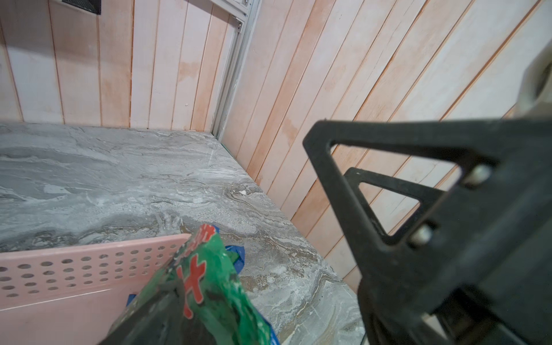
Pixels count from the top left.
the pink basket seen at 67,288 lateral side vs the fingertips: left
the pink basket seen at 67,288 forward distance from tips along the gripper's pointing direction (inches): 3.1
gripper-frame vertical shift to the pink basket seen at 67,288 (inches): 4.5 down
